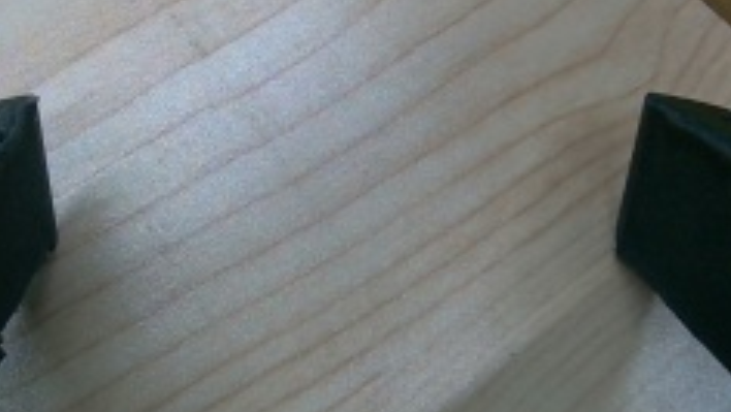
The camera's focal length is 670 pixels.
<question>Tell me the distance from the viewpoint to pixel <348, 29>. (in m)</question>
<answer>0.111 meters</answer>
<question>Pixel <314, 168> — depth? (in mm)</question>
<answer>102 millimeters</answer>
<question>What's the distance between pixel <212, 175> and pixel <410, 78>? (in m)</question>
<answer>0.035 meters</answer>
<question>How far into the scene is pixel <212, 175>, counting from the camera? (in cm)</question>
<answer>10.0 centimeters</answer>
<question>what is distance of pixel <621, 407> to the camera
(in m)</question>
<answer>0.096 meters</answer>
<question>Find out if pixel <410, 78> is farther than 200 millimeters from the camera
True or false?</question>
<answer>False</answer>
